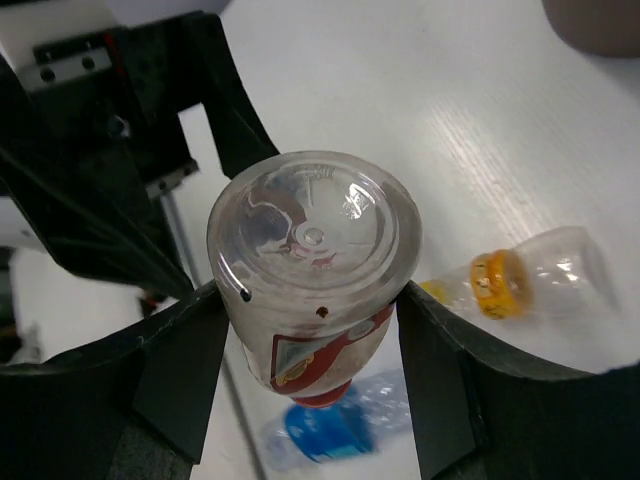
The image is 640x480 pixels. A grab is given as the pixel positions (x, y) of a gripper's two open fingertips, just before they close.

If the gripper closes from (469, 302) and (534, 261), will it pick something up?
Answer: Yes

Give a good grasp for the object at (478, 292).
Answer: [[465, 288], [539, 280]]

